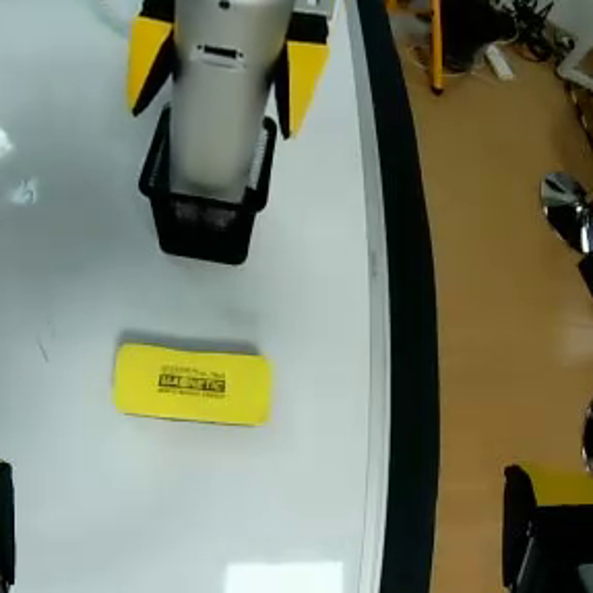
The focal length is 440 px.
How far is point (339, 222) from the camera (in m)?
0.375
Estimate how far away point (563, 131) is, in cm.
163.1
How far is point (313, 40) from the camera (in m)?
0.182
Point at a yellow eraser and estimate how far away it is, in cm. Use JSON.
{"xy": [217, 387], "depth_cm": 29.0}
